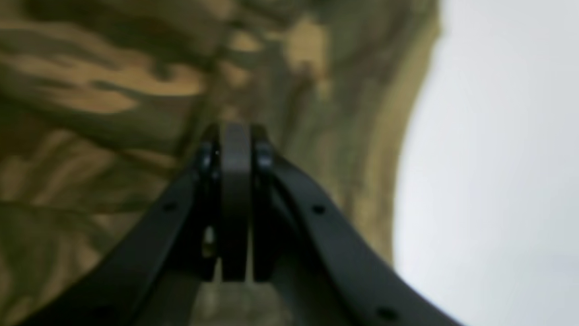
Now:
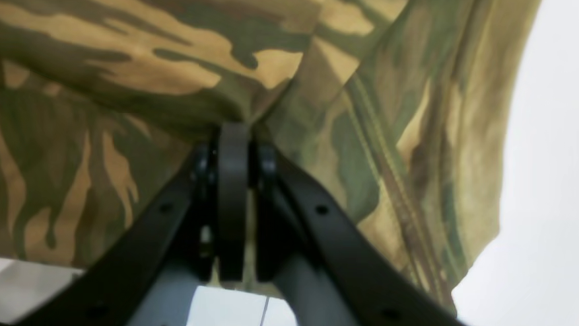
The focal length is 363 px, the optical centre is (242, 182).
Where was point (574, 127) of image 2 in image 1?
[466, 204]
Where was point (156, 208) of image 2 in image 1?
on the gripper
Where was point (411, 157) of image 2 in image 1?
hidden
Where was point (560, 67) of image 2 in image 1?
[445, 159]
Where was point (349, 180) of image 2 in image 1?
hidden
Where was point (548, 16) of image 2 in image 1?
[428, 122]
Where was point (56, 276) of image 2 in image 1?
out of view
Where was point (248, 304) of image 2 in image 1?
out of view
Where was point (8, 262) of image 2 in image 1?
out of view
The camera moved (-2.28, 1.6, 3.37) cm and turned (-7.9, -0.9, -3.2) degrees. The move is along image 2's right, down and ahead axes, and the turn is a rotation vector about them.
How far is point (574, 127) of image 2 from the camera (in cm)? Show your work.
Match in image 1: (466, 204)
Lens distortion: small
Without the rotation = (466, 204) rotated by (7.9, 0.9, 3.2) degrees = (473, 167)
Disparity in x = 473 - 574 = -101 px
Pixels from centre = 473 - 242 = 231 px
Depth = (focal length * move right - pixels from centre * move ahead) / disparity = (363 * (-2.28) - 231 * 3.37) / (-101) = (-827.64 - 778.47) / (-101) = -1606.11 / (-101) = 15.9 cm
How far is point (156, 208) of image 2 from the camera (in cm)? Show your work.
Match in image 1: it moves with the camera, so can't triangulate
Estimated depth ~ 8.4 cm
